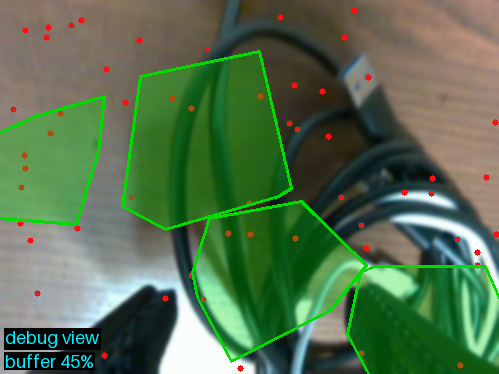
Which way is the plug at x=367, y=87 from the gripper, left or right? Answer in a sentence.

Relative to my fingers, the plug at x=367, y=87 is on my right.

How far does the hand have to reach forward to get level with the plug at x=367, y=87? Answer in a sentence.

The forward offset of the plug at x=367, y=87 from the gripper's fingertips along the approach axis is 61 mm.

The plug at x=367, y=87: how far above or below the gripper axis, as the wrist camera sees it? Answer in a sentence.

For the arm to point straight at the plug at x=367, y=87, its up/down shift in the gripper's own frame is 50 mm up.

